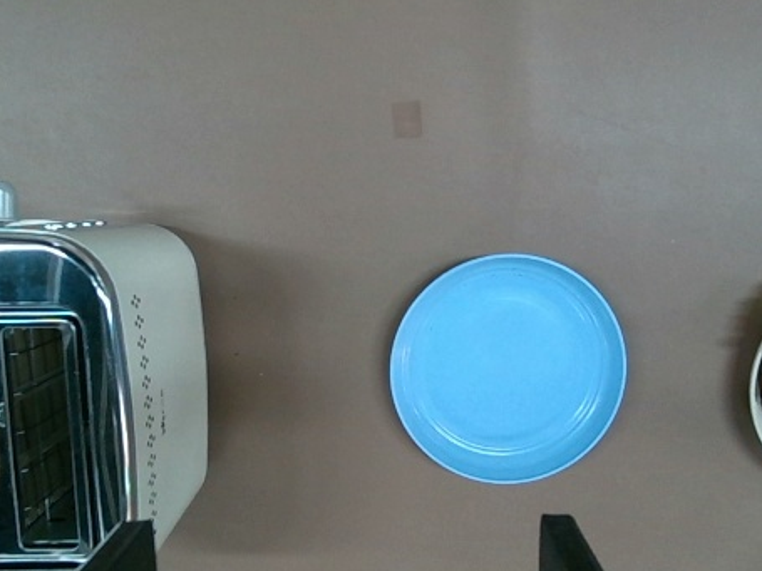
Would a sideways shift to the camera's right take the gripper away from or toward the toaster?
Away from
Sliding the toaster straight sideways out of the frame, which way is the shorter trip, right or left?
Left
